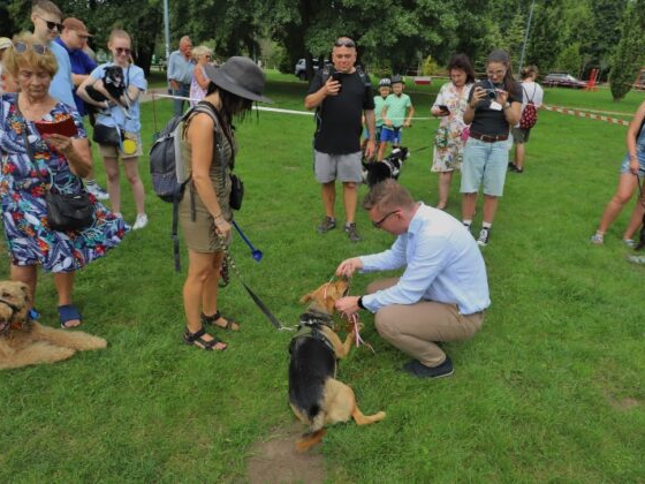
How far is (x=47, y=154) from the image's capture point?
3.05 meters

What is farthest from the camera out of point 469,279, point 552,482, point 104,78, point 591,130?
point 591,130

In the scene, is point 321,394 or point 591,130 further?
point 591,130

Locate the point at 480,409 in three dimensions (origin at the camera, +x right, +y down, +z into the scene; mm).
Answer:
(1044, 1105, 2905)

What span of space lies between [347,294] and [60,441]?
2.28 metres

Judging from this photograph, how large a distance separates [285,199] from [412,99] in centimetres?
1720

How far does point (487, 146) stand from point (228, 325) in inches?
139

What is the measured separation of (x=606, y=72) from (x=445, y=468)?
6958 cm

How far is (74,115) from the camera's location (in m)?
3.12

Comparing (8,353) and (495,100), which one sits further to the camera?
(495,100)

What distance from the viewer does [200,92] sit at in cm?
891

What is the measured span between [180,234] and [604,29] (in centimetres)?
7053

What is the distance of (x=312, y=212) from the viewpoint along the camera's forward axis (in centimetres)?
637

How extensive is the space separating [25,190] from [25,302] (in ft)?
2.56

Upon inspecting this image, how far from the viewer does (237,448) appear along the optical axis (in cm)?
261

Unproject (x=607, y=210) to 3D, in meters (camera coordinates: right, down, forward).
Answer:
(3.62, -0.40, 5.60)

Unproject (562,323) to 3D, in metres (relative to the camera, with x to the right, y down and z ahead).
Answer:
(2.13, 0.72, 3.91)

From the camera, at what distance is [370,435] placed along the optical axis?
2.68 m

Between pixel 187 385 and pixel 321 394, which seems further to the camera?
pixel 187 385

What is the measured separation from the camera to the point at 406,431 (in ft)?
8.95

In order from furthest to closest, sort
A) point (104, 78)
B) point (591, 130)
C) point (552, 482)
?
point (591, 130), point (104, 78), point (552, 482)

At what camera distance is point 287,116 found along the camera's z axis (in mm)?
14450

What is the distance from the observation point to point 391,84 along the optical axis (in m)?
8.96
